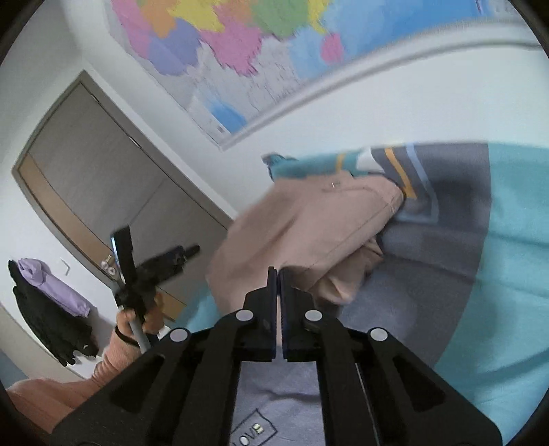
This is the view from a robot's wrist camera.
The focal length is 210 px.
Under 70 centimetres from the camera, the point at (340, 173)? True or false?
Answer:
True
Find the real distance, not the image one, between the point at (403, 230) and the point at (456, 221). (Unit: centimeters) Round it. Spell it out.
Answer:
Six centimetres
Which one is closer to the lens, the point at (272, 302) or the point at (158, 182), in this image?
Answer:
The point at (272, 302)
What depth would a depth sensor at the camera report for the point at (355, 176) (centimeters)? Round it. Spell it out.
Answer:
Twenty-seven centimetres
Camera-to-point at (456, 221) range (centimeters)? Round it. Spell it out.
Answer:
Fifteen centimetres
